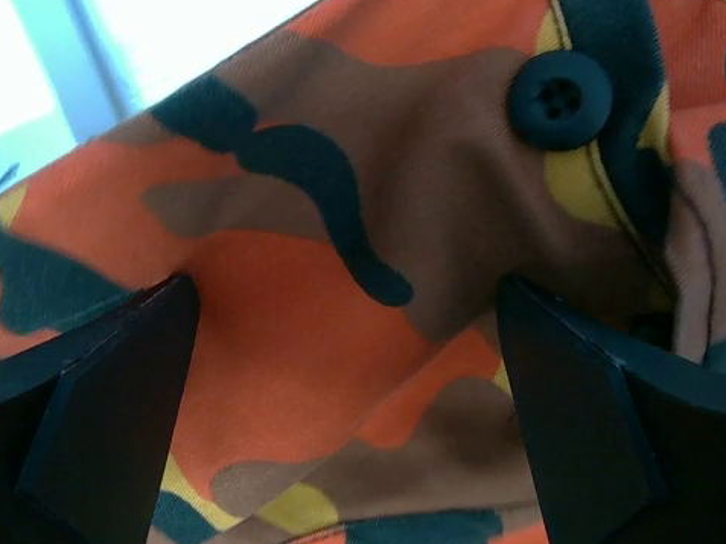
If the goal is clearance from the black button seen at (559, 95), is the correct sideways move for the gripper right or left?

left

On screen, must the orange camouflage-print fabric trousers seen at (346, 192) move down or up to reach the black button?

up

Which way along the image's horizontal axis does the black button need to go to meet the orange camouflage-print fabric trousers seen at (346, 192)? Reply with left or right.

left

